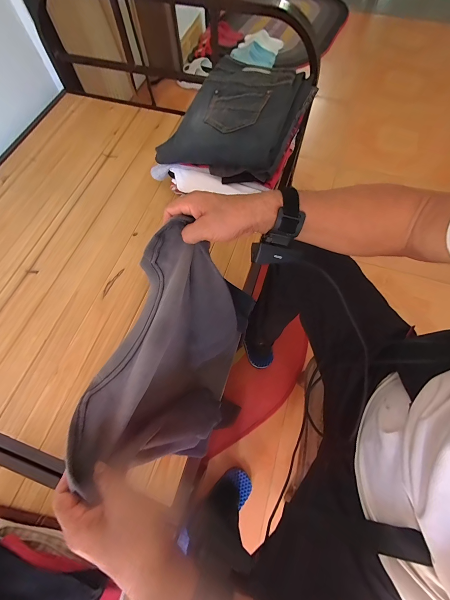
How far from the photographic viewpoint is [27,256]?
62.0 cm

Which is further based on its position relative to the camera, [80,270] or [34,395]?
[80,270]

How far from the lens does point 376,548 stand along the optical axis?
0.320m

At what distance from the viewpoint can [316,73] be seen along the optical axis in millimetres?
621

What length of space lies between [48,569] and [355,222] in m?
0.582

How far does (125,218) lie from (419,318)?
3.561 ft

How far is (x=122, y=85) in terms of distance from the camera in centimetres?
121.8

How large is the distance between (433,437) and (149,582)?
303 millimetres

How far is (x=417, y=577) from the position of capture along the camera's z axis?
0.294 meters

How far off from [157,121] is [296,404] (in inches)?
37.69

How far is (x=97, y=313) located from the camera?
55.9 centimetres

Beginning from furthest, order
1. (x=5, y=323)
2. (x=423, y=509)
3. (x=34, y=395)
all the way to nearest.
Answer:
(x=5, y=323)
(x=34, y=395)
(x=423, y=509)

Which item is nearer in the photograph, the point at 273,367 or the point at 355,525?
the point at 355,525

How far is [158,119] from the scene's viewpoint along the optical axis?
0.786 meters

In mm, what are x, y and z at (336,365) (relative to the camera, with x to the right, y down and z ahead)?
(199, 117, 473)

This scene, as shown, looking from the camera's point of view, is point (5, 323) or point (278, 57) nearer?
point (5, 323)

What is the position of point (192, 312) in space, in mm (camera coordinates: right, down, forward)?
(-52, 19, 419)

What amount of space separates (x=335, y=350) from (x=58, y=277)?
23.75 inches

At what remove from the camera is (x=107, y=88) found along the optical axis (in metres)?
1.213

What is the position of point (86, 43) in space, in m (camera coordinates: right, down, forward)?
(-0.558, -1.038, 1.067)

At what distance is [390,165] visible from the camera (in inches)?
50.86

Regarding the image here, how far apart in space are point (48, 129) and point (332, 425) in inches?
41.62

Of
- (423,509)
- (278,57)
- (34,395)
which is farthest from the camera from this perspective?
(278,57)
